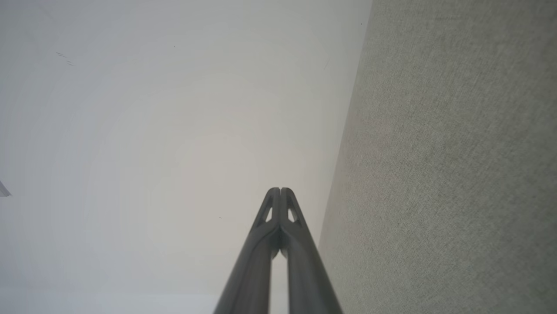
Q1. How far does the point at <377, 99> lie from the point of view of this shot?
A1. Approx. 257 millimeters

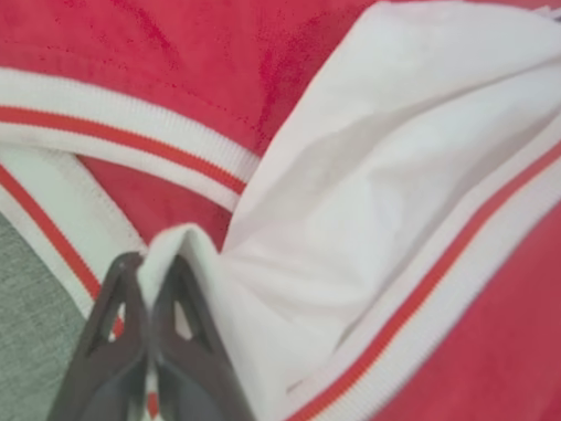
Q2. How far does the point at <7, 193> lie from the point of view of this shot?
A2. Approx. 131 millimeters

